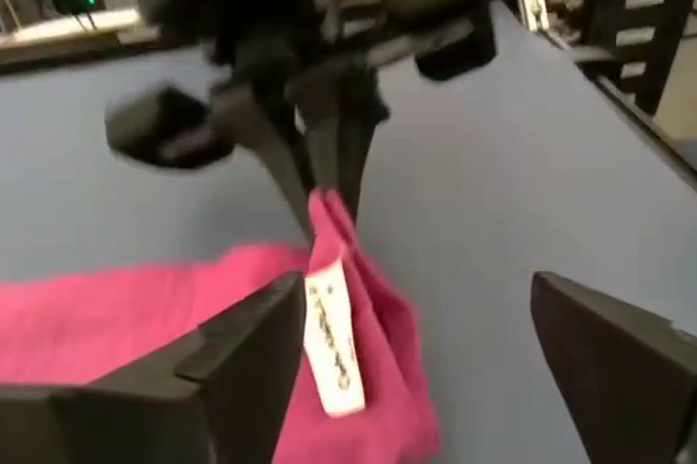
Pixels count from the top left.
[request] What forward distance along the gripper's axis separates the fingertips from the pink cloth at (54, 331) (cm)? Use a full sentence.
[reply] Ignoring sideways offset, the pink cloth at (54, 331) is ahead of the fingertips along the approach axis by 8.7 cm.
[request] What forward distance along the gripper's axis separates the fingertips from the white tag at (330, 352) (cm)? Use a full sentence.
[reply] Ignoring sideways offset, the white tag at (330, 352) is ahead of the fingertips along the approach axis by 3.9 cm.
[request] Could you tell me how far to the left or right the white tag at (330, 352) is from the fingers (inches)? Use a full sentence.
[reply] The off-center distance of the white tag at (330, 352) from the gripper centerline is 1.1 in left.
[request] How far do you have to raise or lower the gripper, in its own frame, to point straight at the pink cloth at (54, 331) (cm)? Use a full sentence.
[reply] The TCP, moving up or down in the gripper frame to center on the pink cloth at (54, 331), needs to go 6.9 cm down.
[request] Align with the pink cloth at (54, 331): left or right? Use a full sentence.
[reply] With the gripper as reference, the pink cloth at (54, 331) sits to the left.
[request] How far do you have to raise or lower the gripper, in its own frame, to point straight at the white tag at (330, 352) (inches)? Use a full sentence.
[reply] The up/down offset of the white tag at (330, 352) from the tool axis, in the tool frame, is 1.7 in down.
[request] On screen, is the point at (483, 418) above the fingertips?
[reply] No.
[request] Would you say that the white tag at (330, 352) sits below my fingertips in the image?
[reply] Yes.
